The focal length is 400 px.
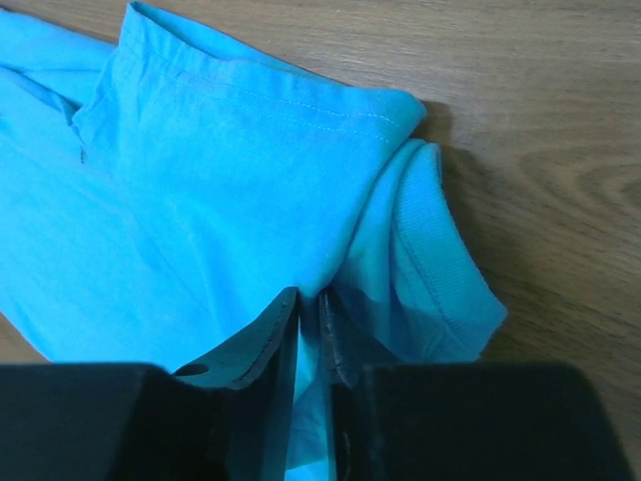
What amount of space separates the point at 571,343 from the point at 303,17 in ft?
0.504

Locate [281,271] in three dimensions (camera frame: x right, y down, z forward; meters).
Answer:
(-0.016, 0.011, 0.151)

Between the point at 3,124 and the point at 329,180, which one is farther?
the point at 3,124

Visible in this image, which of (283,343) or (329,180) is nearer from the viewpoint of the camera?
(283,343)

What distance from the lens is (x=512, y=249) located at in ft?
0.432

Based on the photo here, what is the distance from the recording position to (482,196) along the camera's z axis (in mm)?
133

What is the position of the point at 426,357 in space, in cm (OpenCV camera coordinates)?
(3.4, 3.8, 13.0)

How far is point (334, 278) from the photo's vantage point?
0.447 ft

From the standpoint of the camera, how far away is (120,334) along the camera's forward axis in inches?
10.84

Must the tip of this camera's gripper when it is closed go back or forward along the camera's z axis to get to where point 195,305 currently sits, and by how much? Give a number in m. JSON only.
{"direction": "forward", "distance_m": 0.064}

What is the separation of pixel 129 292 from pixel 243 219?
5.48 inches

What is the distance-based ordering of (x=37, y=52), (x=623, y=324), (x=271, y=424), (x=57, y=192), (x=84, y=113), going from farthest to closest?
(x=57, y=192)
(x=37, y=52)
(x=84, y=113)
(x=623, y=324)
(x=271, y=424)

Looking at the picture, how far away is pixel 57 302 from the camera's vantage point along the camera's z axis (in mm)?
321

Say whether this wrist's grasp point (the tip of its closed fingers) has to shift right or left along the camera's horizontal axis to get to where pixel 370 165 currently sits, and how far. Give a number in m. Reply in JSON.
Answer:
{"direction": "right", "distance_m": 0.020}

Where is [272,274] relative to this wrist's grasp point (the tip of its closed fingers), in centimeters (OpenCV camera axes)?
(-1.4, -0.7, 0.7)

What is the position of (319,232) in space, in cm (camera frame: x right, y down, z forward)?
(-0.1, -0.4, 13.5)

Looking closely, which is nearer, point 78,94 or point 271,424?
point 271,424

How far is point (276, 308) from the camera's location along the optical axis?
118mm

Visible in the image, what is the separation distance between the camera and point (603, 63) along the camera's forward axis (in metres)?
0.109

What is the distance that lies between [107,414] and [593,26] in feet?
0.465

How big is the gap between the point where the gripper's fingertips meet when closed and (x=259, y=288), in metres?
0.025

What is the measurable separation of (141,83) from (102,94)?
0.033 meters

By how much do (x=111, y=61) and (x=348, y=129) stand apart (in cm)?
14.8

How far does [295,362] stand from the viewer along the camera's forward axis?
0.454 ft

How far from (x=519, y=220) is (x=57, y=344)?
0.370 metres

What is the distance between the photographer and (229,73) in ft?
0.531

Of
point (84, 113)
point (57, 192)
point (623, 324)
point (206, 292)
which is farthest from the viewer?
point (57, 192)
